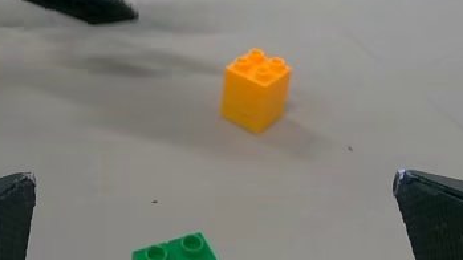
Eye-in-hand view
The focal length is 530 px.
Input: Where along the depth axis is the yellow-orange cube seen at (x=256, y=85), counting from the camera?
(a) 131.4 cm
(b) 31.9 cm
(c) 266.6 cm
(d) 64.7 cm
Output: (b) 31.9 cm
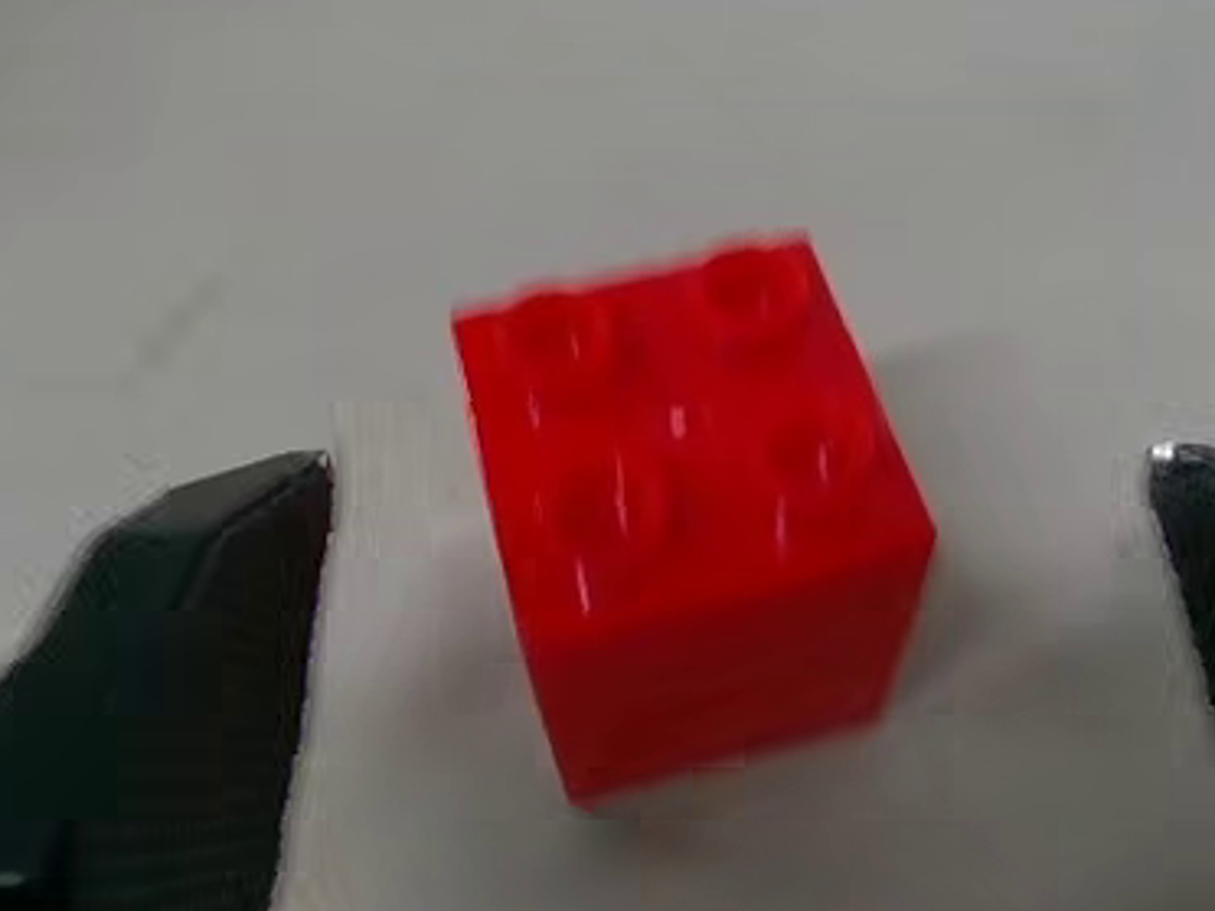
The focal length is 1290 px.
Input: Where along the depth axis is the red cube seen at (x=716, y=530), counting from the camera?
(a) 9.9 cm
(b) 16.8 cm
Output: (a) 9.9 cm
